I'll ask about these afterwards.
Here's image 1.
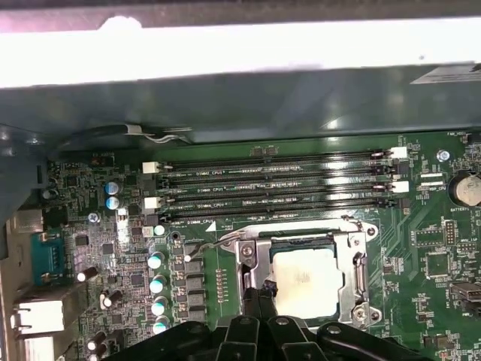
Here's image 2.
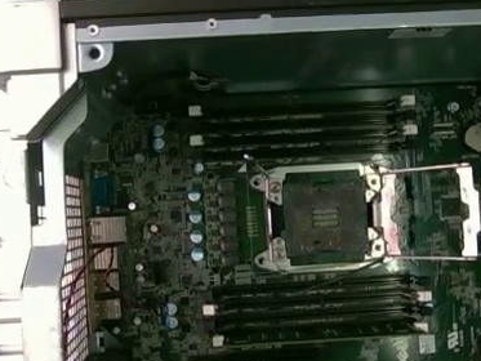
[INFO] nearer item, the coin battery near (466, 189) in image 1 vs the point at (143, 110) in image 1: the point at (143, 110) in image 1
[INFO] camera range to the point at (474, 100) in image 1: 4.8 in
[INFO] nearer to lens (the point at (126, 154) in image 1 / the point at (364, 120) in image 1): the point at (364, 120) in image 1
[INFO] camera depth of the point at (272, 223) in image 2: 14.3 in
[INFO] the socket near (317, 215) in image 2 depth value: 14.4 in
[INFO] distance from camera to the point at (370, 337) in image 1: 4.0 in
